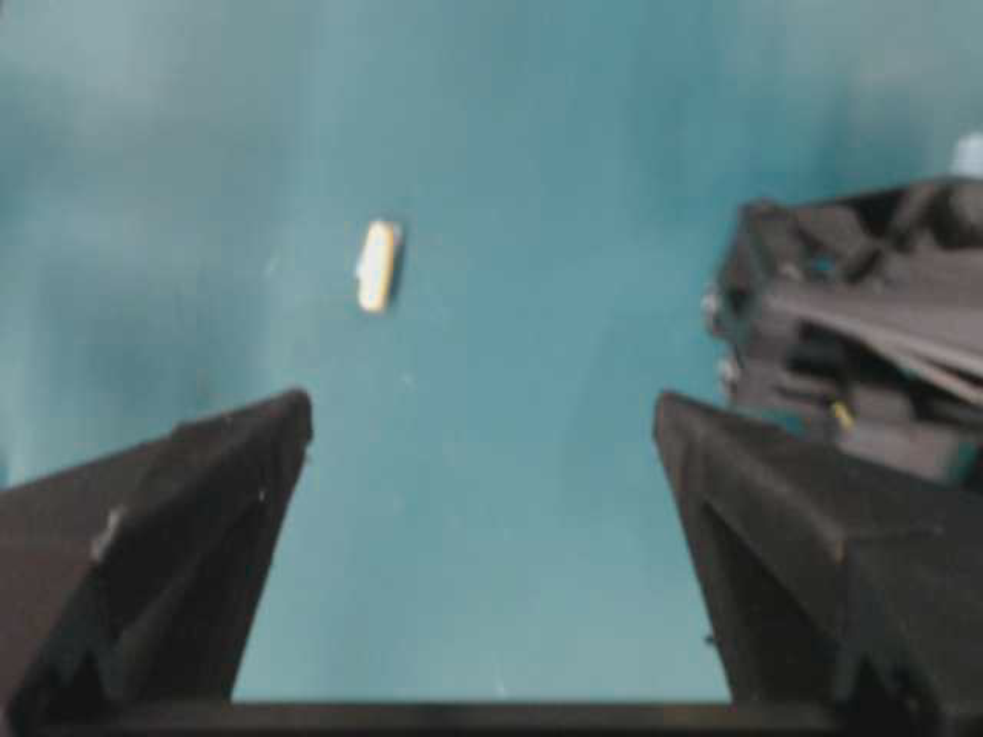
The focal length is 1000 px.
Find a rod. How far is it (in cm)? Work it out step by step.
Pixel: (378, 266)
Edge pixels: (371, 314), (387, 220)
Apparent span = sqrt((387 - 371)**2 + (314 - 220)**2) = 95 px
Physical span ~ 3.0 cm
Depth = focal length * physical span / apparent span = 1000 * 3.0 / 95 = 31.6 cm
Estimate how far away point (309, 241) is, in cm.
31.6
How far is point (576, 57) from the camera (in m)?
0.319
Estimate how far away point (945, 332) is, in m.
0.220
